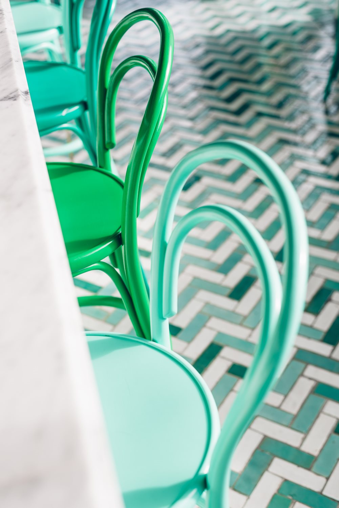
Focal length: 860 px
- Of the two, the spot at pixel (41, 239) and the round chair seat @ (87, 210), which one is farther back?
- the round chair seat @ (87, 210)
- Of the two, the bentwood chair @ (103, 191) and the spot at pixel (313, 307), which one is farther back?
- the spot at pixel (313, 307)
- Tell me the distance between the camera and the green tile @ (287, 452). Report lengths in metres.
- 2.10 m
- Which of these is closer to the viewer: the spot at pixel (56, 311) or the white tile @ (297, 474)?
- the spot at pixel (56, 311)
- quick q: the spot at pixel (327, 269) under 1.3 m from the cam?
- no
